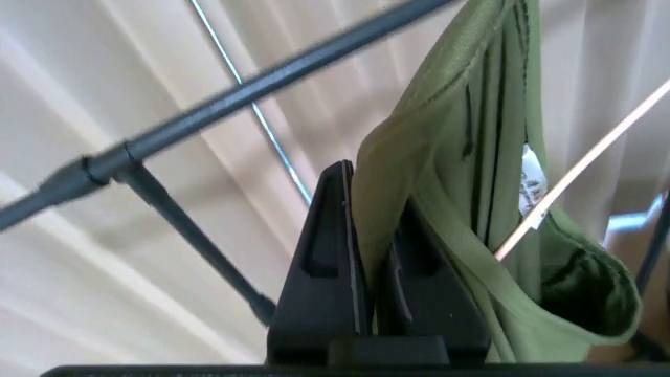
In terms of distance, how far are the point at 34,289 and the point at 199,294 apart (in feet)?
0.985

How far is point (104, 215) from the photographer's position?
1.936 ft

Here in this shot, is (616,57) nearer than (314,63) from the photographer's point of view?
No

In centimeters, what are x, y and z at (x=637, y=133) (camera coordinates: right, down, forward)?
(72.9, -13.0, 79.9)

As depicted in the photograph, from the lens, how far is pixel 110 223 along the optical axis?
1.979 ft

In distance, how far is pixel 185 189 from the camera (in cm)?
60.1

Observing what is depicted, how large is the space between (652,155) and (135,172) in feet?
3.778

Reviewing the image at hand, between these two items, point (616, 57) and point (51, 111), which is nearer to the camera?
point (51, 111)

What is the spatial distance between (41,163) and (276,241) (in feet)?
1.368

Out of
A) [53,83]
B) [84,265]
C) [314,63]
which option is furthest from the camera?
[84,265]

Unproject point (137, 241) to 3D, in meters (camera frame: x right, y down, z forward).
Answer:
(-0.366, 0.100, 0.640)

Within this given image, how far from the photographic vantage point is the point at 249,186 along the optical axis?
0.616m

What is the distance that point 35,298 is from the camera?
0.657 m

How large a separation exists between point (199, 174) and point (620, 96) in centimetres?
87.9

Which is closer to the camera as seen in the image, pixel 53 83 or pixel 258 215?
pixel 53 83

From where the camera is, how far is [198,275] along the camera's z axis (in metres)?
0.722

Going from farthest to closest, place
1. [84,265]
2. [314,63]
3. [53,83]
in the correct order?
[84,265] → [53,83] → [314,63]

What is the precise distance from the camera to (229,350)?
0.914 m

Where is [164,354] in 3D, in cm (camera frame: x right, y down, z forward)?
(-42.0, 42.1, 85.3)

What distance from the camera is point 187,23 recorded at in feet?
1.447

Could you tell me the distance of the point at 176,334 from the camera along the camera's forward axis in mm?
805

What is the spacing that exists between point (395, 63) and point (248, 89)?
0.381m

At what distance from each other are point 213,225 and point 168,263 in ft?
0.441
